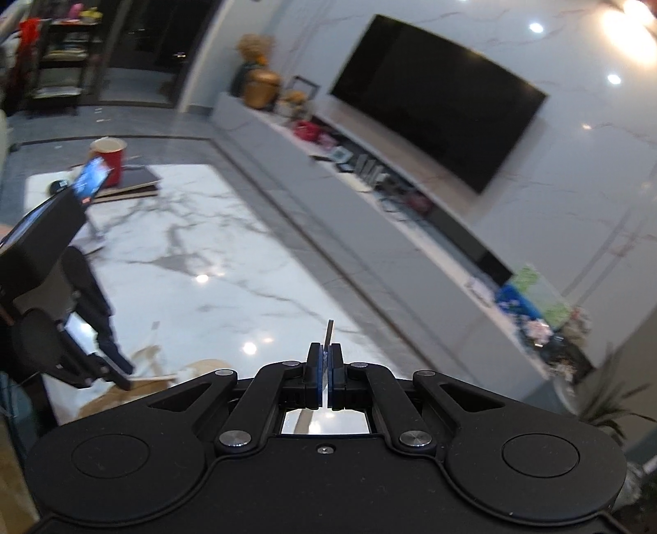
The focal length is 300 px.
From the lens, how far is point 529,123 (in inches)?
44.81

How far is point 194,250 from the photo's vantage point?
1.930 feet

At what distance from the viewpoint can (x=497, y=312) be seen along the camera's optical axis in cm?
141.2

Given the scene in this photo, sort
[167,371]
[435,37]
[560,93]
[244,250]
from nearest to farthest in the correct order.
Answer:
[167,371] → [244,250] → [560,93] → [435,37]

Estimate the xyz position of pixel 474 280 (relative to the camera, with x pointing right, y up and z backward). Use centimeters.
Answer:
(80.1, -2.3, -153.1)

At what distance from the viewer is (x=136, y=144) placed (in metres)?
1.605

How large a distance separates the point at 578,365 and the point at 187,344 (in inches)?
71.11

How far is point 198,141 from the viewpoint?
2.030 metres

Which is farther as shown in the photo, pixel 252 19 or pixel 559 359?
pixel 252 19

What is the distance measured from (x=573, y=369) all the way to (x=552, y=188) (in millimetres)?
970

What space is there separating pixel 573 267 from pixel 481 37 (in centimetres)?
139.0

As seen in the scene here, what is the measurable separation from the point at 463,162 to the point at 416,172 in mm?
332

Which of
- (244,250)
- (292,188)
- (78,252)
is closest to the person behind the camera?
(78,252)

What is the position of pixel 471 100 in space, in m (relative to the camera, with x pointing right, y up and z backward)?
(0.762, 0.917, -1.286)

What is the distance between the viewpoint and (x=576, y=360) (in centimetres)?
120.5

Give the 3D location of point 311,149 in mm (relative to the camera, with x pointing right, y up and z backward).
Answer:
(-99, 848, -1941)

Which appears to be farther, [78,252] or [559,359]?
[559,359]

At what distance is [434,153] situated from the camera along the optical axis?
150.6cm

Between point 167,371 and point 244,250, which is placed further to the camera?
point 244,250

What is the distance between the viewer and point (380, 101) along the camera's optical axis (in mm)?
1621

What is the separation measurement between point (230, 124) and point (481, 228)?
6.794 feet

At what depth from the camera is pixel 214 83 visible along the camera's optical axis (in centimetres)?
232.8

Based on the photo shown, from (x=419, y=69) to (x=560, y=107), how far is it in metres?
0.823
